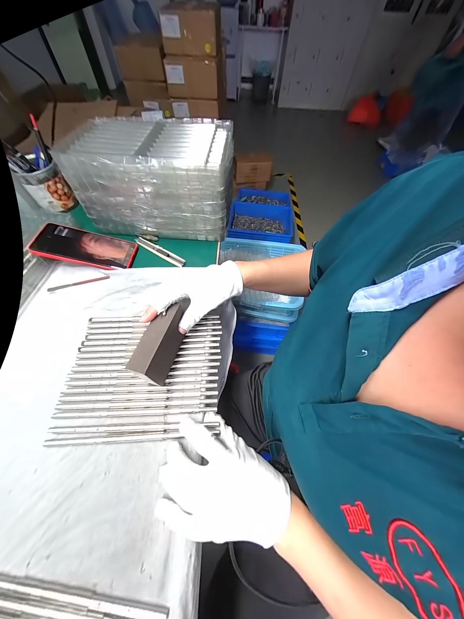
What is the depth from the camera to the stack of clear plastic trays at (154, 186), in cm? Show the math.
Edges: (51, 155), (233, 161)
True size across the view ≈ 36.8 cm
Size in the image = √((233 - 51)² + (161 - 155)²) = 182 px
Focal length ≈ 210 px
Depth = focal length × true size / size in the image = 210 × 36.8 / 182 = 42.5 cm
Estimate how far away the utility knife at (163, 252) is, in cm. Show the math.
Edges: (136, 239), (184, 265)
True size across the view ≈ 11.3 cm
Size in the image = √((184 - 136)² + (265 - 239)²) = 55 px
Depth = focal length × true size / size in the image = 210 × 11.3 / 55 = 43.1 cm
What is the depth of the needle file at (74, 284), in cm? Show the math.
Edges: (47, 291), (109, 276)
True size across the view ≈ 11.8 cm
Size in the image = √((109 - 47)² + (291 - 276)²) = 64 px
Depth = focal length × true size / size in the image = 210 × 11.8 / 64 = 38.7 cm
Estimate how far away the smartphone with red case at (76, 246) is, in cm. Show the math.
Edges: (34, 237), (134, 259)
True size across the view ≈ 19.4 cm
Size in the image = √((134 - 34)² + (259 - 237)²) = 102 px
Depth = focal length × true size / size in the image = 210 × 19.4 / 102 = 39.9 cm
